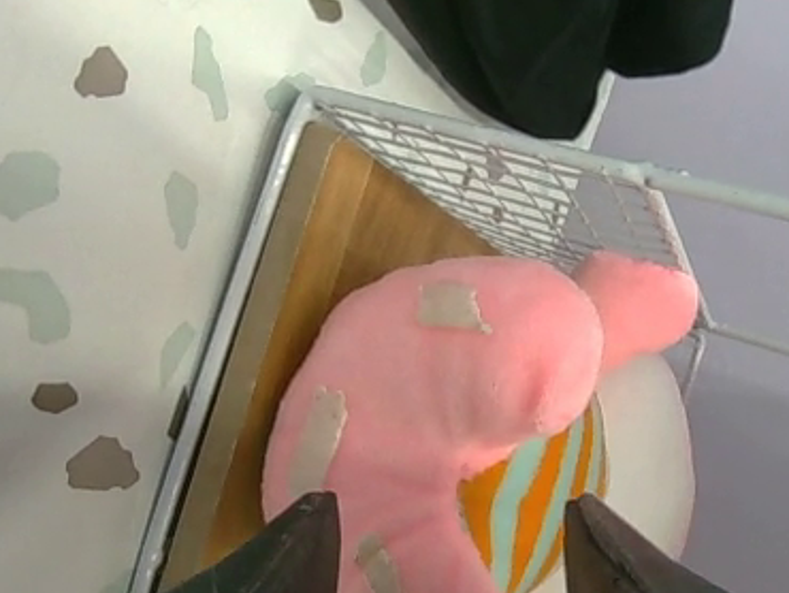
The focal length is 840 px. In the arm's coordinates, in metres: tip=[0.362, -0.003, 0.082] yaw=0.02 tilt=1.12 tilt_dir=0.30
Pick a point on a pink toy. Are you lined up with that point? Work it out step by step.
Pink toy: pixel (455, 361)
Where the gripper would land if lowered vertically: (143, 401)
Gap right in the image ≈ 0.026 m
Gap up in the image ≈ 0.012 m
Image right, in the arm's axes = (cos(yaw), sin(yaw)) = (cos(0.02), sin(0.02)) = (1.000, 0.020)
Image up, in the arm's axes = (-sin(yaw), cos(yaw)) = (-0.020, 1.000)
Move = gap right * image right + gap up * image up = 0.026 * (1.000, 0.020) + 0.012 * (-0.020, 1.000) = (0.026, 0.013) m
Target = tip + move = (0.362, -0.003) + (0.026, 0.013) = (0.388, 0.010) m
Length of the move = sqrt(0.026^2 + 0.013^2) = 0.029 m
Lined up (within 0.02 m)? 0.029 >= 0.02, so no
